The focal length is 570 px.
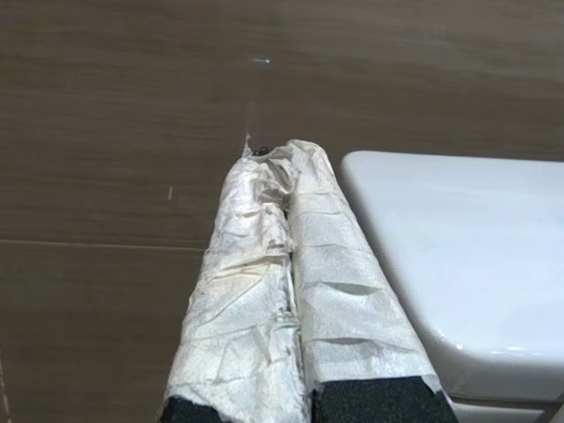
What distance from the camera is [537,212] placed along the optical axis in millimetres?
347

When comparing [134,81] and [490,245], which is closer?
[490,245]

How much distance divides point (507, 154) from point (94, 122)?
1.160ft

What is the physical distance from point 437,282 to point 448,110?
25.1 cm

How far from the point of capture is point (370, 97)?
0.464 meters

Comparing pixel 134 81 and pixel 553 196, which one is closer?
pixel 553 196

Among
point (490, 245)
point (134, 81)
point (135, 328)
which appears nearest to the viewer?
point (490, 245)

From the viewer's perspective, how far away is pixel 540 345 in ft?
0.784

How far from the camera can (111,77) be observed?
0.415 m

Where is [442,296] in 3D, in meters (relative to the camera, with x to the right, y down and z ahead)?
(0.070, 0.037, 0.260)

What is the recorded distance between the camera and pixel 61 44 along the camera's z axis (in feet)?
1.294

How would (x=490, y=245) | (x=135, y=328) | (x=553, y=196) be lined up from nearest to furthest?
(x=490, y=245) < (x=553, y=196) < (x=135, y=328)

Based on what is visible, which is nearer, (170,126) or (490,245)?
(490,245)

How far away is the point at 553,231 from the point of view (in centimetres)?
33.1

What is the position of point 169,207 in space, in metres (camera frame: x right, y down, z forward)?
(-0.101, -0.004, 0.498)

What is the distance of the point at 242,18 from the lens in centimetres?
41.0

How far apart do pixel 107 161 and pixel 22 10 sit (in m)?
0.133

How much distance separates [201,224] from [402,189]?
0.222 metres

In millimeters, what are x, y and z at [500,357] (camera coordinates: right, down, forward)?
(87, 58, 239)

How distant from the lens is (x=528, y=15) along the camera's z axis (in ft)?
1.467

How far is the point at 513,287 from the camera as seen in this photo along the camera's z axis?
0.275 m

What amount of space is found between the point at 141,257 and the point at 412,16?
313 mm

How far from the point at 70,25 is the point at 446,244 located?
292mm
